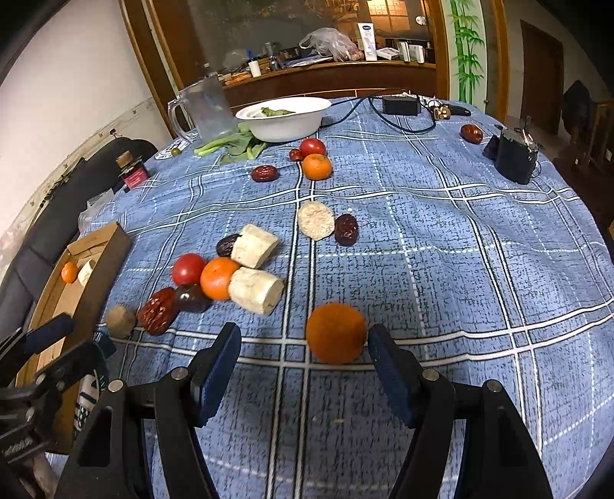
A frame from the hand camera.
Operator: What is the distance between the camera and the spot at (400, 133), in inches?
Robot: 11.7 in
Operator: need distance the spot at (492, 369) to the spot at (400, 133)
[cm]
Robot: 33.3 cm
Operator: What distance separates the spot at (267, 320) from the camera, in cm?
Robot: 15.5 cm
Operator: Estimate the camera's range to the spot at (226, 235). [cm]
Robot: 21.7 cm
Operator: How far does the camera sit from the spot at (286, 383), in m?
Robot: 0.125 m
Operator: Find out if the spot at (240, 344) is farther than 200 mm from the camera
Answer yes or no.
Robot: no
